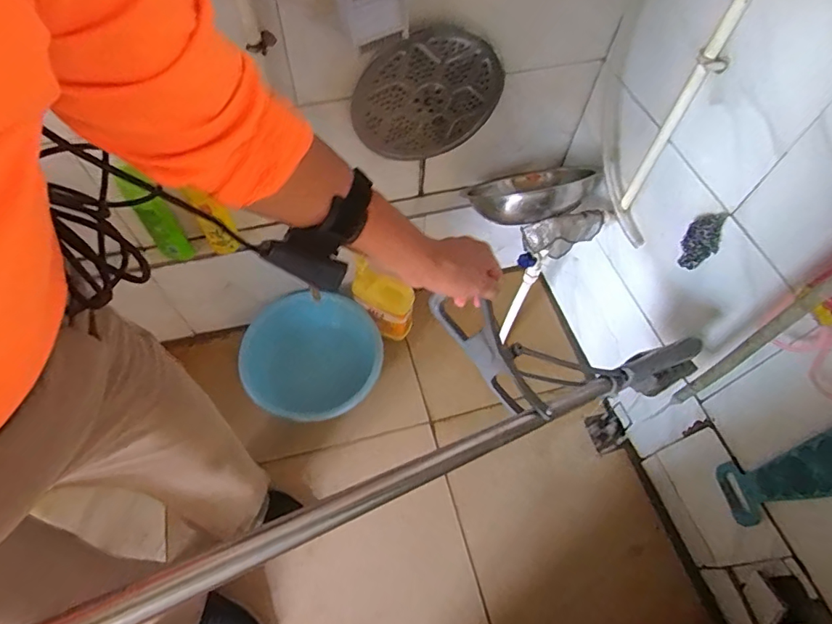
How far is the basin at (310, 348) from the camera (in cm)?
119.1
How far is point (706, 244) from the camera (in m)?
0.80
